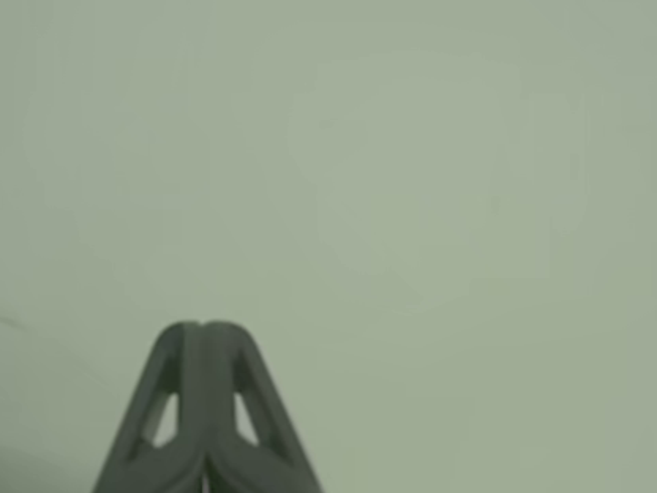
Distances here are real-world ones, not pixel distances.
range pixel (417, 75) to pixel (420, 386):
0.275 m.
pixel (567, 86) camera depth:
0.537 m.
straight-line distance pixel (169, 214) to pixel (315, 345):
0.167 m.
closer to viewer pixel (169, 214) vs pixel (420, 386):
Pixel (169, 214).
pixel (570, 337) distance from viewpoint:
0.647 m.
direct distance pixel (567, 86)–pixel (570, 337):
0.212 m.
